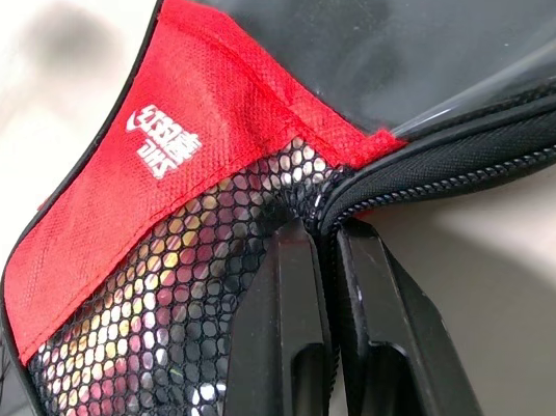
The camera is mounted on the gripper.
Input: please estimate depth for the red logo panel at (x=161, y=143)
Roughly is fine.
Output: 11 centimeters
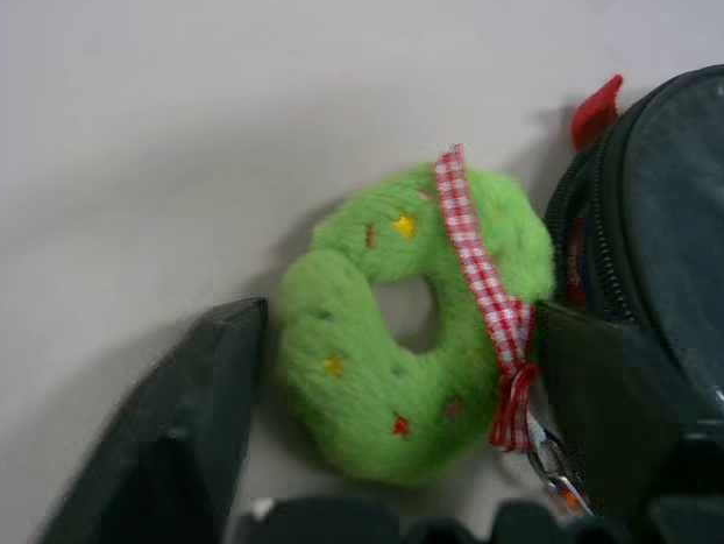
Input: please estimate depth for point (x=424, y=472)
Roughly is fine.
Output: 9 centimeters
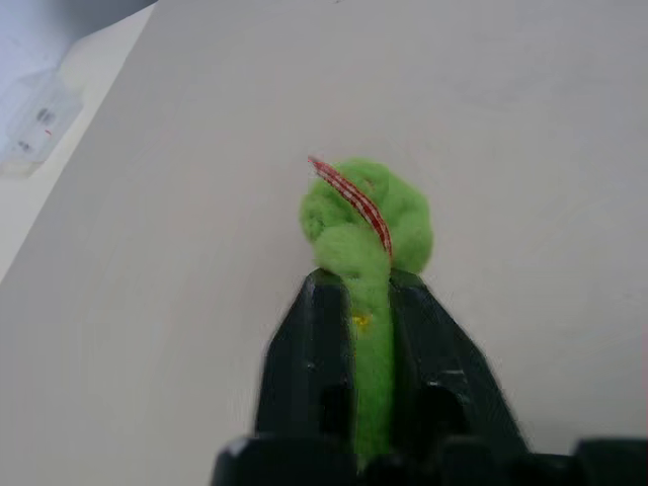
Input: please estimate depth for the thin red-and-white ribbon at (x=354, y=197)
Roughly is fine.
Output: 10 centimeters
